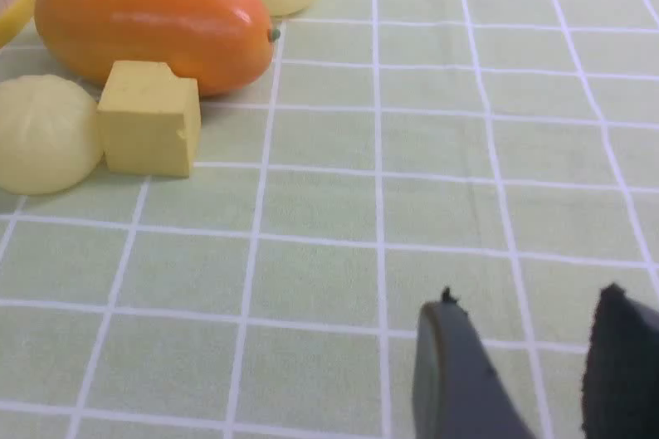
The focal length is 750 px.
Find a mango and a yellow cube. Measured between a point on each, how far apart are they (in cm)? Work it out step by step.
Mango: at (153, 20), depth ~ 31.1 cm
Yellow cube: at (148, 116), depth ~ 28.7 cm
Gap across the image ~ 4.2 cm
Depth gap = 31.1 - 28.7 = 2.4 cm
Distance = sqrt(gap across the image**2 + depth gap**2) = sqrt(4.2**2 + 2.4**2) = 4.8 cm
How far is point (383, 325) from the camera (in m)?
0.25
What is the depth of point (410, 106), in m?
0.33
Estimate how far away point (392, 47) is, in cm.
36.9
